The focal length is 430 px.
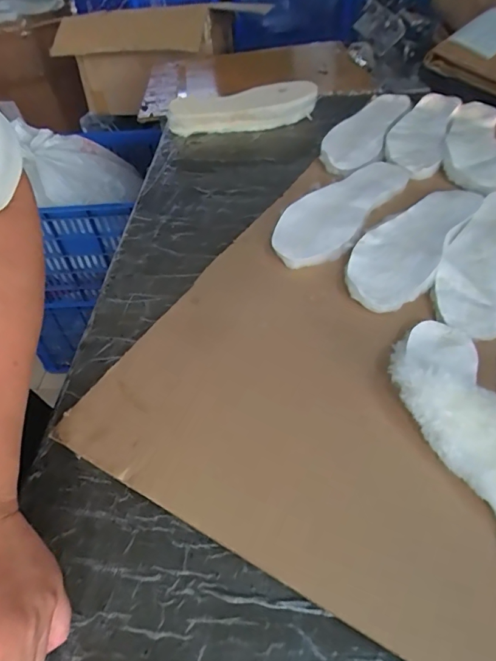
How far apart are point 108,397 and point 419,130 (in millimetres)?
619

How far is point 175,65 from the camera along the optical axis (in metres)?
1.060

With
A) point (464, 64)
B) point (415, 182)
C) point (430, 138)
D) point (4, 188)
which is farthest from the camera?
point (464, 64)

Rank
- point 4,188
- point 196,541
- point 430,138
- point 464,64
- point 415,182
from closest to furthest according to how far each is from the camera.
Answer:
point 4,188 → point 196,541 → point 415,182 → point 430,138 → point 464,64

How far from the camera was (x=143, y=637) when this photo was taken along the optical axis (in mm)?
271

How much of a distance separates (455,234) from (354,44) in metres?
0.847

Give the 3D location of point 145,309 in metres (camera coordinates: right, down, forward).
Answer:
(-0.110, -0.023, 0.465)

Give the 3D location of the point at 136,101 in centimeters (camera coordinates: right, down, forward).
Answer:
(-33.2, -68.2, 128.4)

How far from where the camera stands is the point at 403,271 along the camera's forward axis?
1.505ft

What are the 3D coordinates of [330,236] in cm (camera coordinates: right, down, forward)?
(9.8, -11.1, 50.7)

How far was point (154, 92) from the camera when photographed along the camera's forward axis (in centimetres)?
97.1

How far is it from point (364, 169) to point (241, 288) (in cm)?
27.4

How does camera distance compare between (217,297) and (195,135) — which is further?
(195,135)

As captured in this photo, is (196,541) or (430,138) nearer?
(196,541)

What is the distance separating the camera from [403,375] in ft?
1.137

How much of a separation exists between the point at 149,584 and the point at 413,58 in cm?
100.9

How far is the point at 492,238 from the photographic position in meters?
0.495

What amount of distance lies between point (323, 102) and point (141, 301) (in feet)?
1.844

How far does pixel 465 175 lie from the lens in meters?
0.592

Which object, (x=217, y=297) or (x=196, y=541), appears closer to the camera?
(x=196, y=541)

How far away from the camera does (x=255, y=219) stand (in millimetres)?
562

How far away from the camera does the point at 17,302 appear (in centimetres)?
27.8

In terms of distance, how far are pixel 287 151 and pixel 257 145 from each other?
0.175ft
